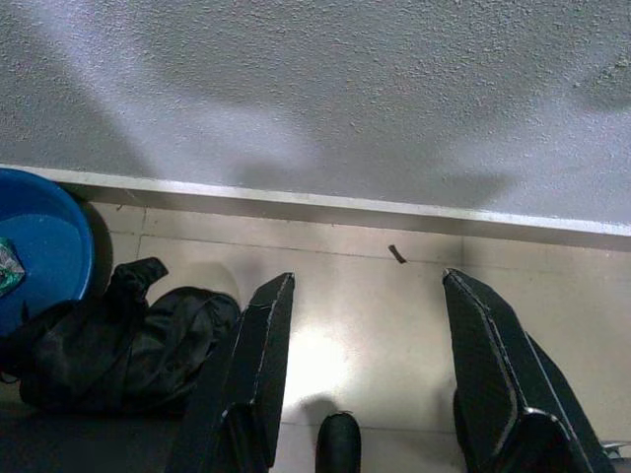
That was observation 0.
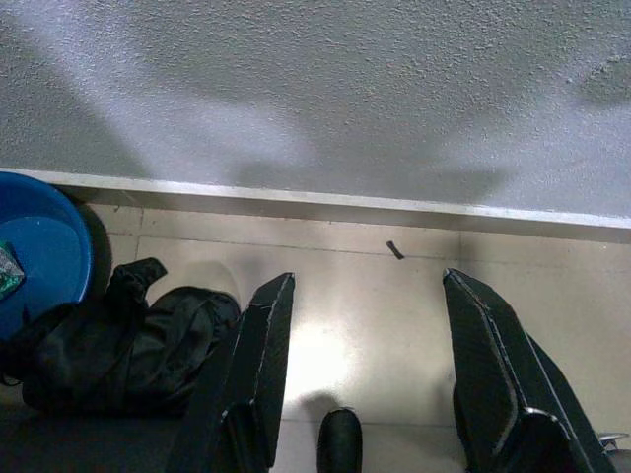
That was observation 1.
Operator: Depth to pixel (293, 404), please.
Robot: 26.3 in
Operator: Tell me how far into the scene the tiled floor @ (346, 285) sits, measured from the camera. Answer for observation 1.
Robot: 28.2 in
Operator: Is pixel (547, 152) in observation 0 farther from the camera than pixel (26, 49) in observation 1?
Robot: Yes
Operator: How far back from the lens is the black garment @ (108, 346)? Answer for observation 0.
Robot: 21.5 in
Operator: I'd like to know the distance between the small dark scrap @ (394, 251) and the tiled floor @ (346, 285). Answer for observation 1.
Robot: 4.4 in
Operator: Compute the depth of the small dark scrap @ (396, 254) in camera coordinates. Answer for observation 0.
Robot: 28.9 in
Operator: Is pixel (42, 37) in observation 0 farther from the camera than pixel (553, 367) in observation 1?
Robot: Yes
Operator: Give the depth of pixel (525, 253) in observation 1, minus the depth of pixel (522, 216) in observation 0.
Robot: 4.1 in
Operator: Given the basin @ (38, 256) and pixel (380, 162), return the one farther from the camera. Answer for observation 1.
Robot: The basin @ (38, 256)
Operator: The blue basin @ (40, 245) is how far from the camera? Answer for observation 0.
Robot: 27.0 in
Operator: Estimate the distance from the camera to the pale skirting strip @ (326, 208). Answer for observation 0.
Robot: 25.7 in
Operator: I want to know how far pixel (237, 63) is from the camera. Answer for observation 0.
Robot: 13.2 in
